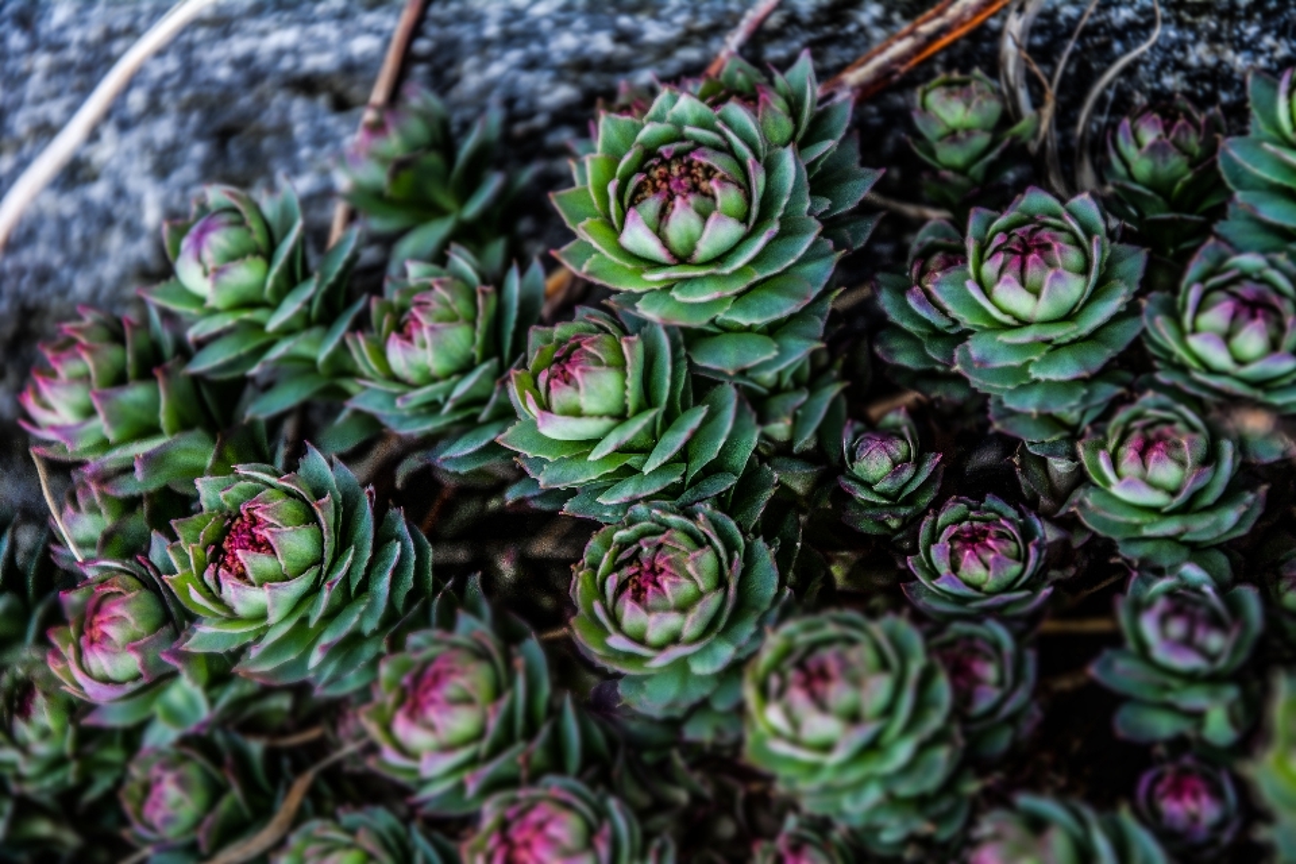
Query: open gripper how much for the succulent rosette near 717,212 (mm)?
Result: 57 mm.
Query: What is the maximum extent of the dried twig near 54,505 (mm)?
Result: 25 mm.
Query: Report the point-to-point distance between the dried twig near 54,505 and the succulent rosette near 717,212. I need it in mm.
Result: 153 mm.
